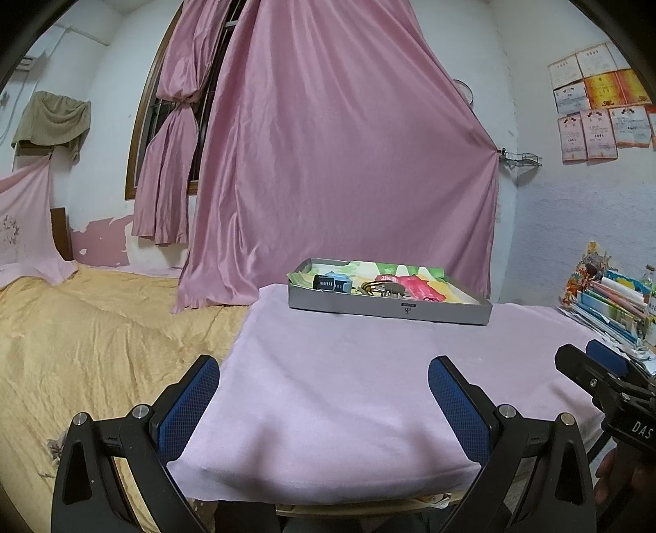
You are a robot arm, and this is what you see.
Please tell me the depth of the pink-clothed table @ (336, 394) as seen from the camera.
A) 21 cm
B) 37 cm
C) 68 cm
A
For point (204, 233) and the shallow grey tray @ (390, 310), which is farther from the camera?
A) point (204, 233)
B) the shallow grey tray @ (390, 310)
A
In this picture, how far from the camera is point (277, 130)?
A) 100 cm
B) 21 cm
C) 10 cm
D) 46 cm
A
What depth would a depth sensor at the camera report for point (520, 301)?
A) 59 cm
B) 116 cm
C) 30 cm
B
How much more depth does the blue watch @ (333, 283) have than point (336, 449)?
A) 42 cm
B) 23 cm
B
